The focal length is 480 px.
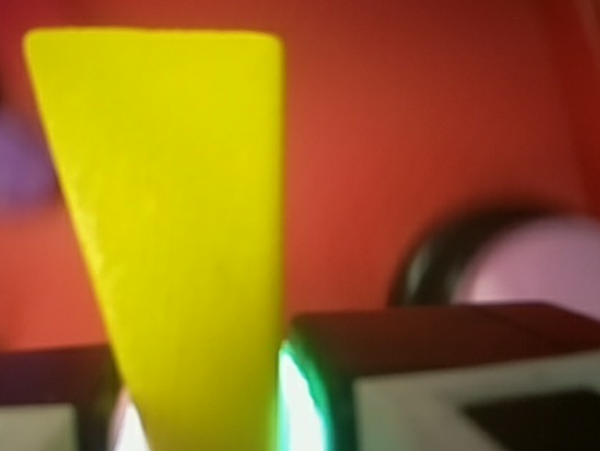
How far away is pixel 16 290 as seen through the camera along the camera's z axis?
14.8 cm

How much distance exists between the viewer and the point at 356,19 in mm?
171

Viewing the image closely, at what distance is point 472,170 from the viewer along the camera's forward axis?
178 mm

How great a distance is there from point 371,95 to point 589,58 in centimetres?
7.7

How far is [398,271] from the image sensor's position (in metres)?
0.173

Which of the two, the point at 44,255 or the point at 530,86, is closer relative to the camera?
the point at 44,255

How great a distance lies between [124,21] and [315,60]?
6.8cm

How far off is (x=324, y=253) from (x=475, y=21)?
101 mm

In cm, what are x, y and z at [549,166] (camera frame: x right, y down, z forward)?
(9.0, -2.1, 18.3)

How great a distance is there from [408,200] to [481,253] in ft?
0.108

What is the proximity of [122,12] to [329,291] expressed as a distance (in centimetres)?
12.0

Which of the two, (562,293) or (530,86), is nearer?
(562,293)

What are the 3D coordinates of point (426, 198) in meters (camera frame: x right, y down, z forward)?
(0.044, -0.009, 0.175)

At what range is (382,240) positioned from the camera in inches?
6.76

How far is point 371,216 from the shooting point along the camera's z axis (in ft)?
0.561

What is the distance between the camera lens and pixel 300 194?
0.546ft

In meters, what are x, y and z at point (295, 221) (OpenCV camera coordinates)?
(-0.001, -0.001, 0.166)

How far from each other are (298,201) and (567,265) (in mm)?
82

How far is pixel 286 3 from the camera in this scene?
166 millimetres

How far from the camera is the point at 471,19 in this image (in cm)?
17.9

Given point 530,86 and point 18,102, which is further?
point 530,86
